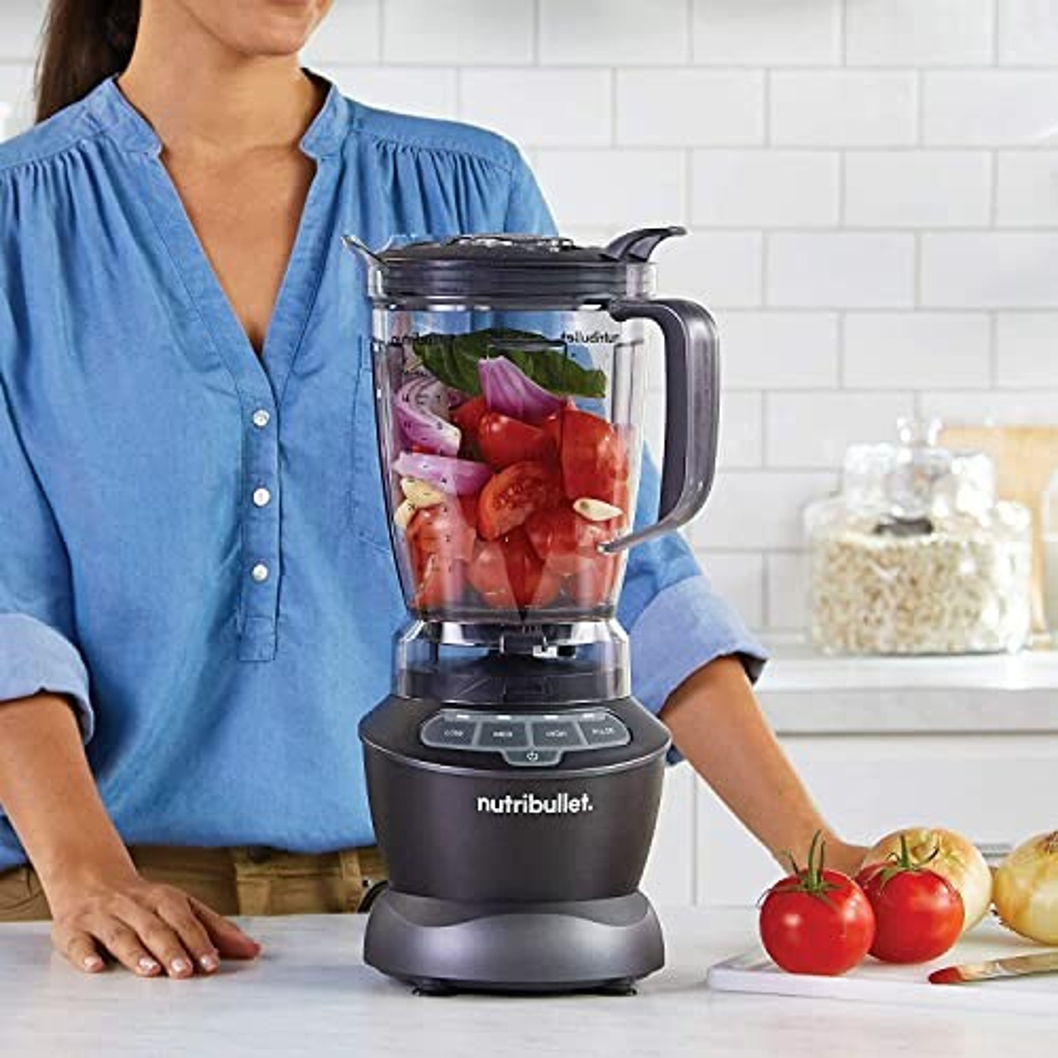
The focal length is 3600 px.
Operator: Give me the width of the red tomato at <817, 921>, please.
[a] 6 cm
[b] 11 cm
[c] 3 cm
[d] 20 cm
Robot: [a]
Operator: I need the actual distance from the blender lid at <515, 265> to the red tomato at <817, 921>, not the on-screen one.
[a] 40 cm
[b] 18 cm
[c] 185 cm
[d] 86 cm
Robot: [a]
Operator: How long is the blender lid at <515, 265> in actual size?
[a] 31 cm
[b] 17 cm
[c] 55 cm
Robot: [b]
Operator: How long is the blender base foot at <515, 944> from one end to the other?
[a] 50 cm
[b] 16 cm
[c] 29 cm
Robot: [b]
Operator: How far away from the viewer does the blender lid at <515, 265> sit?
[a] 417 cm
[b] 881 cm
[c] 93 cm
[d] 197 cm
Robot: [d]
